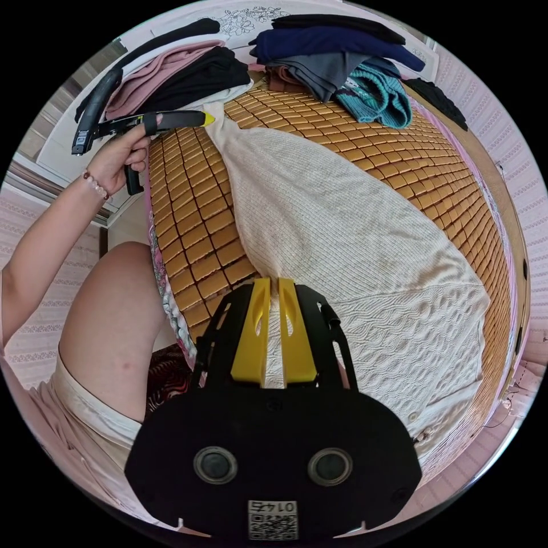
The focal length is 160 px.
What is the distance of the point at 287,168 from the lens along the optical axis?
0.186 metres

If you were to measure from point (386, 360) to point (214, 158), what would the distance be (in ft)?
1.262

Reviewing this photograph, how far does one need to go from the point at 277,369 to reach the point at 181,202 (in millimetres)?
263

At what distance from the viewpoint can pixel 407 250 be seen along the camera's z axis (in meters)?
0.170

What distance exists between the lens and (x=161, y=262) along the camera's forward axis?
0.659 ft

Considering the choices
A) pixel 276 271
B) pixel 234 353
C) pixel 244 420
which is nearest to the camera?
pixel 244 420

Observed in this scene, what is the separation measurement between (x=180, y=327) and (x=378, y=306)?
25.7 centimetres

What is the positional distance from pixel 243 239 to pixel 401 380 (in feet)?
0.948

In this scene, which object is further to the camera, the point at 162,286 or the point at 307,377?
the point at 162,286

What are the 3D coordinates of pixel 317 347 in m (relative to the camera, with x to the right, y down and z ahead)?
(0.019, 0.031, 0.069)

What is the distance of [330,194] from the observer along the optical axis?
0.589 feet

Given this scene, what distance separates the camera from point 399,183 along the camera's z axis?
18.3 centimetres

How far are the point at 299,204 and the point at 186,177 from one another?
18.8 cm

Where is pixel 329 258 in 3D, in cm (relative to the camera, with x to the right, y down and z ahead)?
(6.0, -2.5, 17.3)

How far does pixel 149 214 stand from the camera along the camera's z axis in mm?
213

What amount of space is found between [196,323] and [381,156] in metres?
0.387

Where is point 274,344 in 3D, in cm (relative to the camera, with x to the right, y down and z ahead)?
(-0.2, 7.2, 17.3)

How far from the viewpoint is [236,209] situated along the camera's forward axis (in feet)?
0.602

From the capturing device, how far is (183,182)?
0.670 feet

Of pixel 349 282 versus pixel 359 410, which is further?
pixel 349 282

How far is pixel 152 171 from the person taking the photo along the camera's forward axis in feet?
0.706

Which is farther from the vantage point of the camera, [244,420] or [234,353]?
[234,353]

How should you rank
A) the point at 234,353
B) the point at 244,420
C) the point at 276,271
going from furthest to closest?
the point at 276,271 > the point at 234,353 > the point at 244,420
